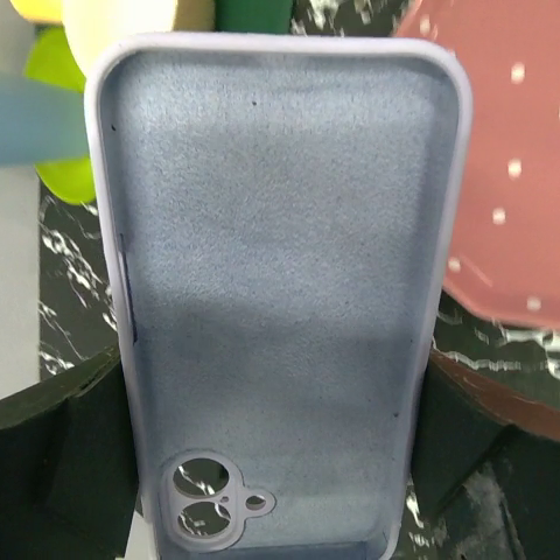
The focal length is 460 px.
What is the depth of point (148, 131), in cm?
8.8
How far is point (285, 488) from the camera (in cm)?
12.6
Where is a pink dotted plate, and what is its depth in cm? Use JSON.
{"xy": [555, 244], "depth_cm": 22.1}
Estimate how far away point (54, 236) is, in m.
0.499
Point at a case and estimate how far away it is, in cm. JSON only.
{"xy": [278, 174], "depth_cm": 9.3}
